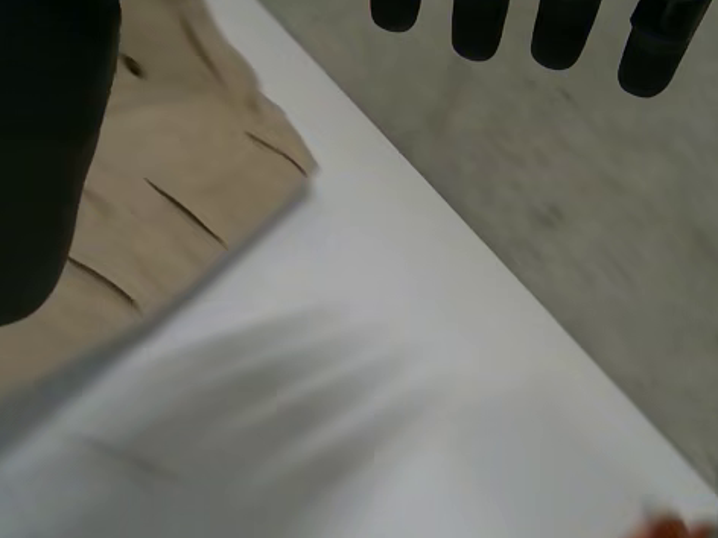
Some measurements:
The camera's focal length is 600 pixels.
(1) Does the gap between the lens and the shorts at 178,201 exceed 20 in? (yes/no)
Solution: no
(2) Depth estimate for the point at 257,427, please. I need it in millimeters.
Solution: The camera is separated from the point at 257,427 by 259 mm.
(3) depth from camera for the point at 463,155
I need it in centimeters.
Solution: The point at 463,155 has a depth from the camera of 66.9 cm.
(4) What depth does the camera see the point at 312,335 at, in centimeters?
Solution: In camera coordinates, the point at 312,335 has a depth of 33.1 cm.
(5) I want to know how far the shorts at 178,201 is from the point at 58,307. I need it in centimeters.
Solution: The real-world distance between the shorts at 178,201 and the point at 58,307 is approximately 9.8 cm.
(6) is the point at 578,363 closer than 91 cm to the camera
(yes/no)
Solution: yes
